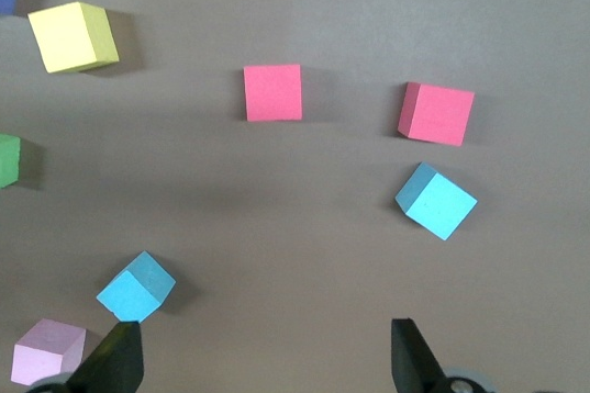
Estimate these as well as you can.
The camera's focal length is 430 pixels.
Is the pink block at pixel (273, 87) thinner than 0.04 m across?
A) Yes B) No
B) No
What horizontal direction, left or right, takes the pink block at pixel (273, 87) to the blue block at pixel (431, 200) in this picture?
A) left B) right
B) right
Toward which side of the frame must the pink block at pixel (273, 87) be moved to get to the small pink foam cube at pixel (436, 110)? Pick left or right.
A) right B) left
A) right
Is the blue block at pixel (431, 200) thinner than 0.05 m in width?
A) No B) Yes
A) No
As seen in the frame, should the small pink foam cube at pixel (436, 110) be carried up or down to reach the blue block at pixel (431, 200)?
A) down B) up
A) down
Image-space vertical direction needed to move the blue block at pixel (431, 200) onto the pink block at pixel (273, 87): up or down?
A) down B) up
B) up
